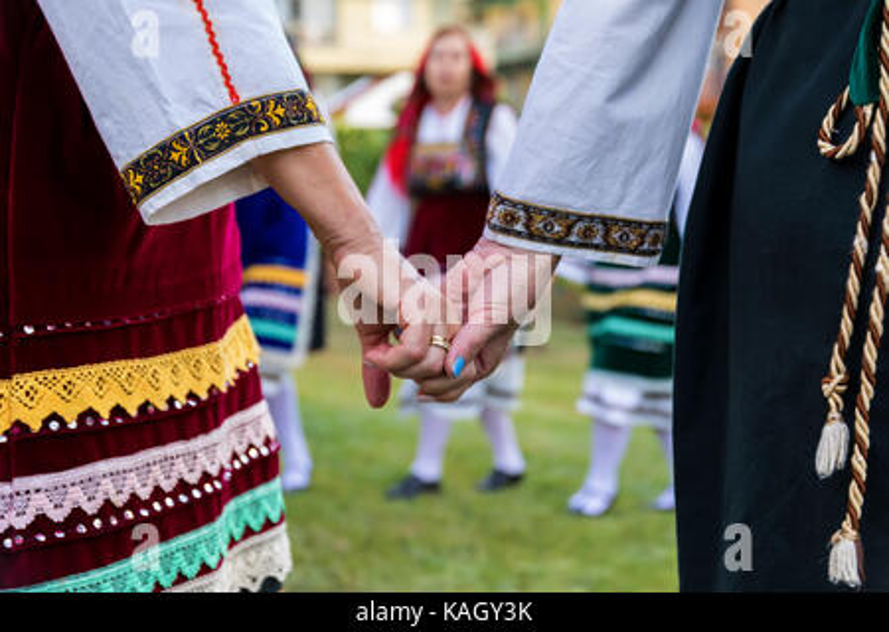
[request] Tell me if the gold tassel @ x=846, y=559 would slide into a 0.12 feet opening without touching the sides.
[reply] yes
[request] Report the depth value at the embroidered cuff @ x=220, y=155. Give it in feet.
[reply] 4.8
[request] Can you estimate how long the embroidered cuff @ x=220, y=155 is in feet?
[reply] 0.6
